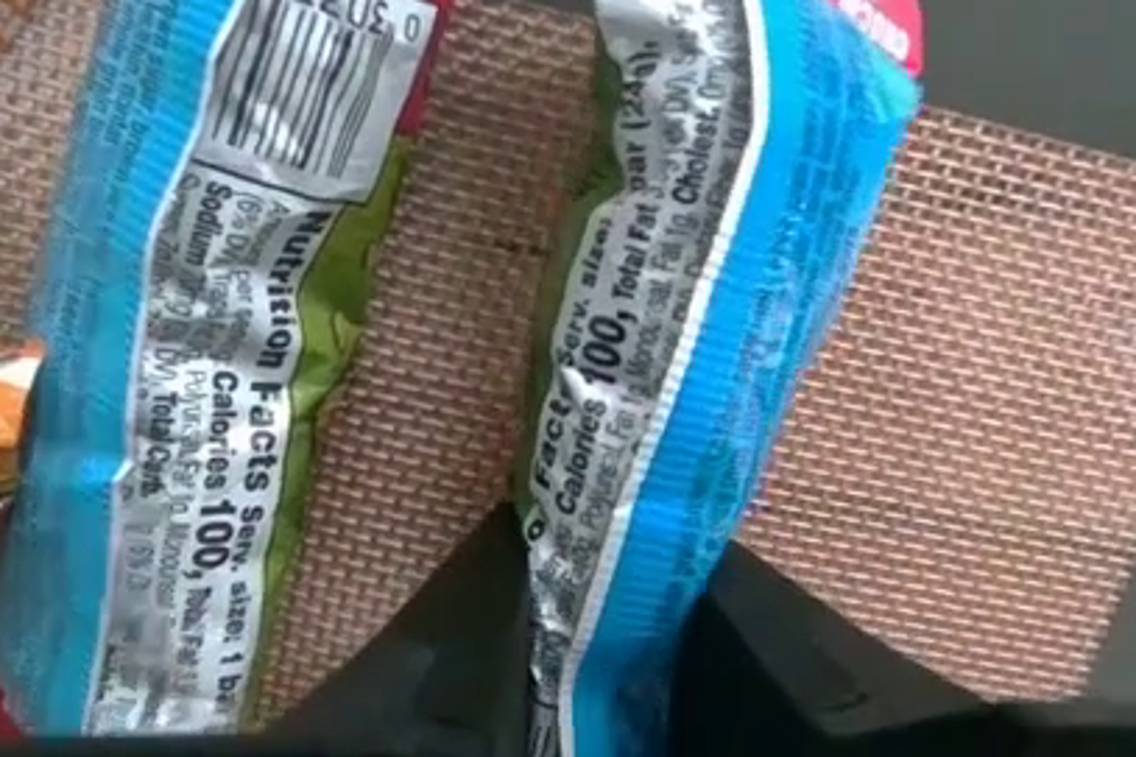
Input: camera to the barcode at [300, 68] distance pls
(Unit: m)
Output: approximately 0.074 meters
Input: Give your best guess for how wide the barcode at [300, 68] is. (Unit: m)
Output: approximately 0.013 meters
